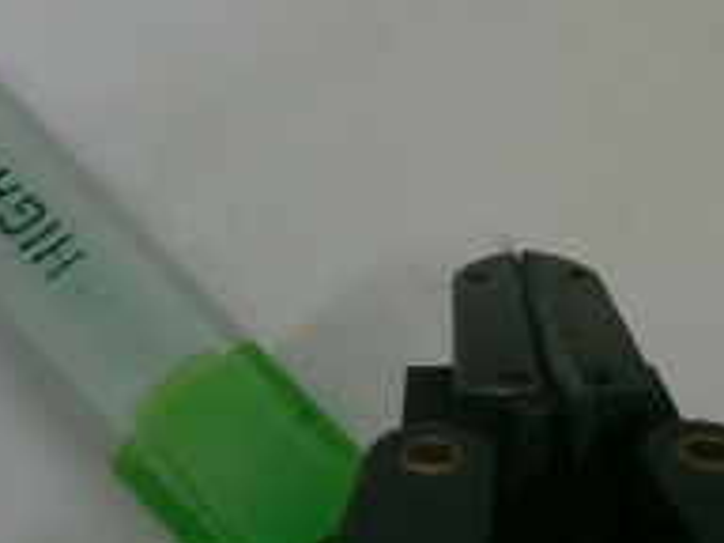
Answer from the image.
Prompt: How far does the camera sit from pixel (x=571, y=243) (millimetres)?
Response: Estimated at 136 millimetres.

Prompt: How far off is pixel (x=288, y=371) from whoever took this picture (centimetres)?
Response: Pixel (x=288, y=371) sits about 12.3 centimetres away.

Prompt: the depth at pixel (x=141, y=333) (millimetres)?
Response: It's about 111 millimetres away.

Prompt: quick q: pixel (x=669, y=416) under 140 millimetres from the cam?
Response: Yes

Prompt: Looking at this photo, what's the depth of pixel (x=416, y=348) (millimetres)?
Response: Depth: 126 millimetres.

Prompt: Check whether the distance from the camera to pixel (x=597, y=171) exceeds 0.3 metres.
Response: No

